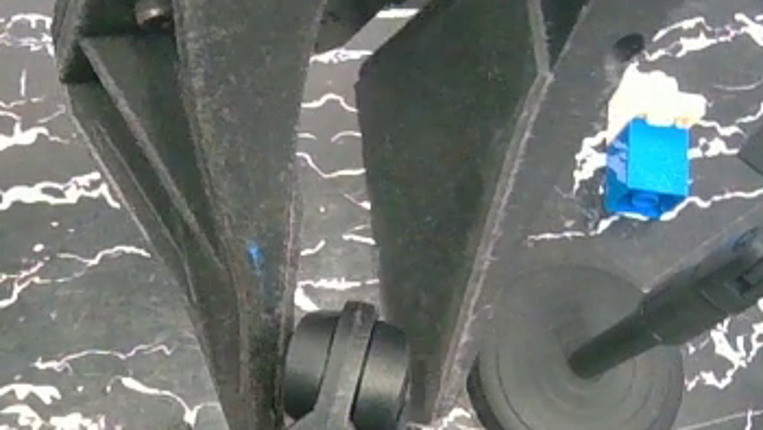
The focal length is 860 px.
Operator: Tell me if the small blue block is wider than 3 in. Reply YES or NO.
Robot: NO
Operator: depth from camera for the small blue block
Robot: 17.2 in
